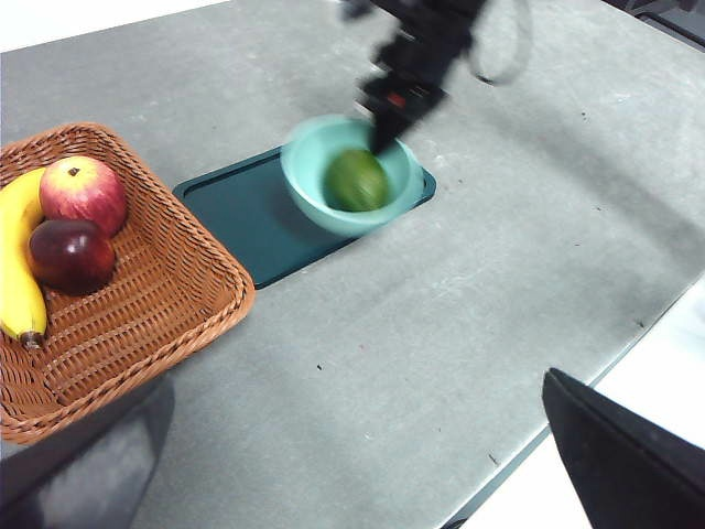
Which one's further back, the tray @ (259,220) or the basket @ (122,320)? The farther one is the tray.
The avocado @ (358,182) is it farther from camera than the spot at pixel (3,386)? Yes.
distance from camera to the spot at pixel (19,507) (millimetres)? That's 74 millimetres.
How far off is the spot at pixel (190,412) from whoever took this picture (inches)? I'd estimate 15.6 inches.
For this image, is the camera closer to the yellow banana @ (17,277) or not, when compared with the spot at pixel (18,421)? No.
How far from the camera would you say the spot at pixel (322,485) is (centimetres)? The depth is 37.3 centimetres.
